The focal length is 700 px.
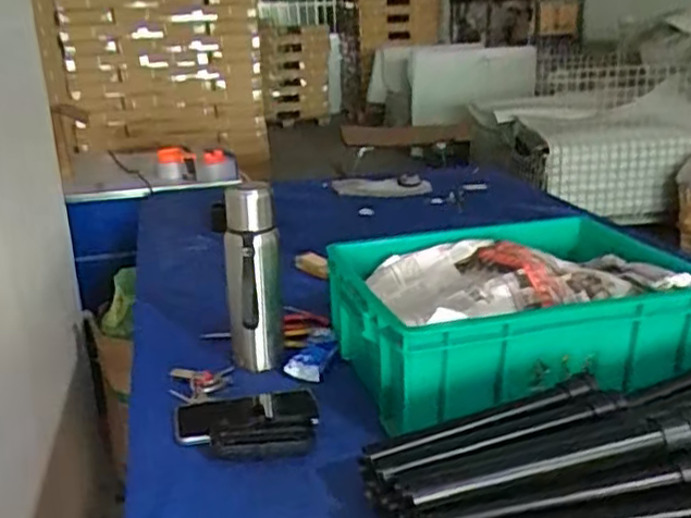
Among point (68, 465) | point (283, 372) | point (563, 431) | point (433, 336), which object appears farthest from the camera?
point (68, 465)

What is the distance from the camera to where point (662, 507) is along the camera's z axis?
0.546 m

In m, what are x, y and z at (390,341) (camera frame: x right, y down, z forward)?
(0.047, 0.087, 0.747)

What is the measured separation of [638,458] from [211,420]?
437 mm

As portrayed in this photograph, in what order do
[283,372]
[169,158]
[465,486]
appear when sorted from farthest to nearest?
[169,158], [283,372], [465,486]

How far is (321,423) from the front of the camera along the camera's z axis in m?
0.776

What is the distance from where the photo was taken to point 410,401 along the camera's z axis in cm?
73.4

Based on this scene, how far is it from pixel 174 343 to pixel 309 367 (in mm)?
228

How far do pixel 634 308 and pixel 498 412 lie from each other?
0.205m

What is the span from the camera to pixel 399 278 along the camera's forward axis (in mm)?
944

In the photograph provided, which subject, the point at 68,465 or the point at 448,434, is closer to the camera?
the point at 448,434

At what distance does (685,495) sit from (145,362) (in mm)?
669

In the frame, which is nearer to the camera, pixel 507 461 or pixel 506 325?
pixel 507 461

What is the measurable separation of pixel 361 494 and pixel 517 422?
161 millimetres

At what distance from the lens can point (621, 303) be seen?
2.505ft

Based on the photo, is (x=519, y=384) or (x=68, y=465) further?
(x=68, y=465)

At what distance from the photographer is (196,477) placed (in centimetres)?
70.0

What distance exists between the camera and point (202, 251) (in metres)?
1.315

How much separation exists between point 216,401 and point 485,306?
1.115 ft

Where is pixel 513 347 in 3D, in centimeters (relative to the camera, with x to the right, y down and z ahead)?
(17.4, 9.2, 74.0)

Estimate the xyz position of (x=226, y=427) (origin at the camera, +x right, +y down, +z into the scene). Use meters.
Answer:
(-0.130, 0.184, 0.765)

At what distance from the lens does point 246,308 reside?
2.880 ft

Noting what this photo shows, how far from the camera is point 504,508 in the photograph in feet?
1.834
